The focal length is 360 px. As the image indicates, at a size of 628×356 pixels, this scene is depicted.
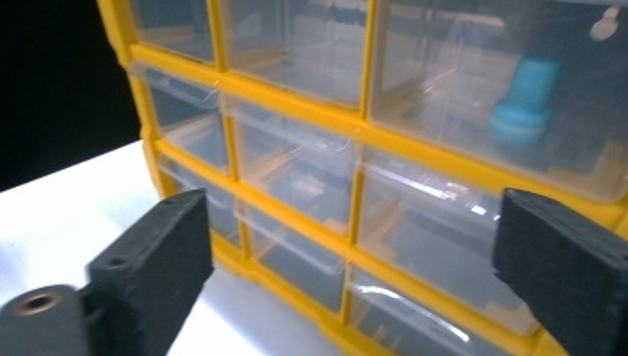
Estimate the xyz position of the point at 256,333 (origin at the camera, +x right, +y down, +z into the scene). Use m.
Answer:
(-0.052, 0.141, 0.324)

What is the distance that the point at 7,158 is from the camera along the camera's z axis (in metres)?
1.205

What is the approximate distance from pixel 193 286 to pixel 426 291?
168 mm

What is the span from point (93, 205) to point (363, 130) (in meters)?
0.428

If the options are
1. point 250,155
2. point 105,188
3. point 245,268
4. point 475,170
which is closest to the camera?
point 475,170

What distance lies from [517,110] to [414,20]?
0.058m

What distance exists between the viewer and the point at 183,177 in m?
0.361

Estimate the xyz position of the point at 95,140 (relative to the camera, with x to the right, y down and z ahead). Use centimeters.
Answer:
(-82.0, -14.0, 136.8)

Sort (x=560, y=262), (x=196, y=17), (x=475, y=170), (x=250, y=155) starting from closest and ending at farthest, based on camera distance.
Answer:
(x=560, y=262), (x=475, y=170), (x=196, y=17), (x=250, y=155)

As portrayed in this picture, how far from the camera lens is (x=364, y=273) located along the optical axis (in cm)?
24.7

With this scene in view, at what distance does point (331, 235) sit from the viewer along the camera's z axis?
0.844 ft

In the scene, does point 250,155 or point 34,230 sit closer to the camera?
point 250,155

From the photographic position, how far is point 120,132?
141.6 cm

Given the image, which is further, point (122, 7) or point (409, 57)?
point (122, 7)

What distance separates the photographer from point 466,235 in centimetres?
18.8

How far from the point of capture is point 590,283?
0.068m

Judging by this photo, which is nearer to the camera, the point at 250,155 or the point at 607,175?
the point at 607,175

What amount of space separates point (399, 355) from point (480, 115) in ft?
0.676

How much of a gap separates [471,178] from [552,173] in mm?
32

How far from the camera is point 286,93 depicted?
22.7 cm

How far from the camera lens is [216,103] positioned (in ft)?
0.884

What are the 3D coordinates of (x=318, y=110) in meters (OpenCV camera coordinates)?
(0.003, -0.039, 0.211)

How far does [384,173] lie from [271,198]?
0.123 metres
